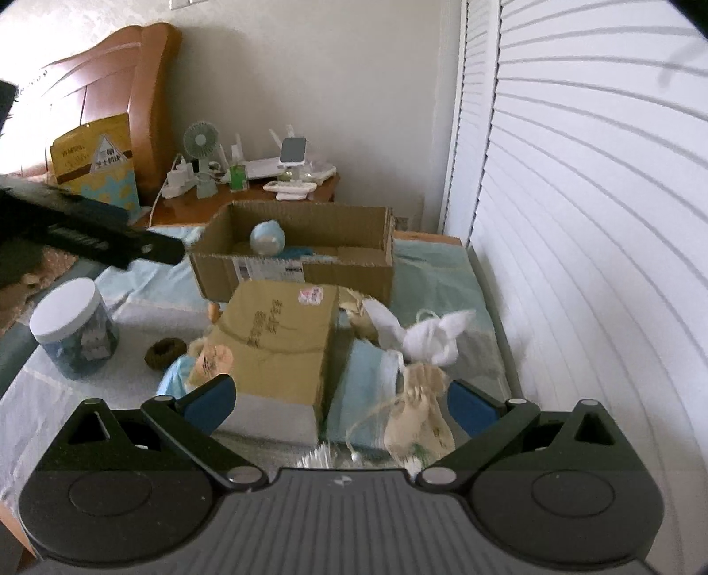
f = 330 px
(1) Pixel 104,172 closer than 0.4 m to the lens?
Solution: no
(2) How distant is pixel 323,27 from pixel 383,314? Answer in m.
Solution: 0.904 m
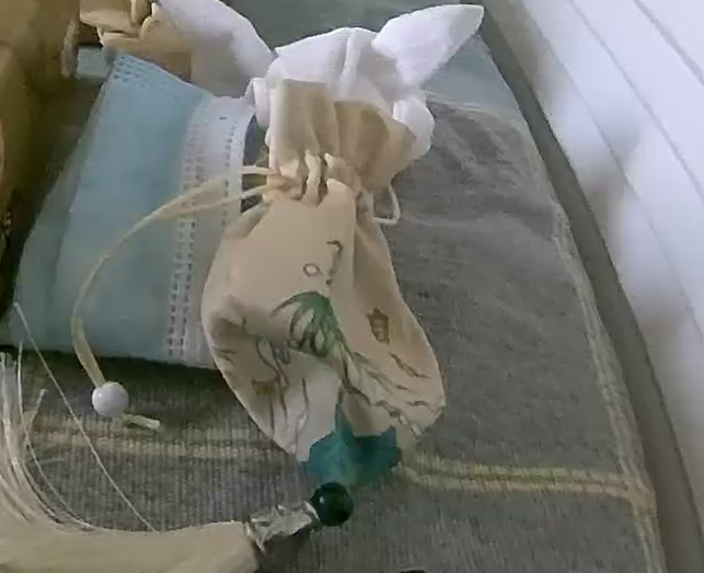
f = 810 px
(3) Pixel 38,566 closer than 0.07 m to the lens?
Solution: no
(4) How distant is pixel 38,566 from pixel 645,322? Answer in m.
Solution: 0.194 m
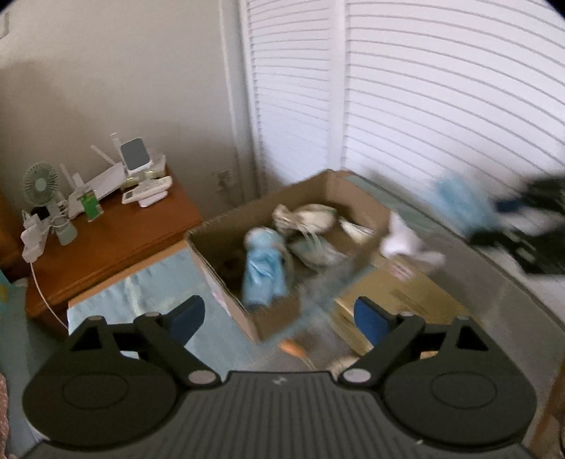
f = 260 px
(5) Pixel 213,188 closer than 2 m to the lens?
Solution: yes
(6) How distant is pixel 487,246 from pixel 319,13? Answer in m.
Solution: 0.536 m
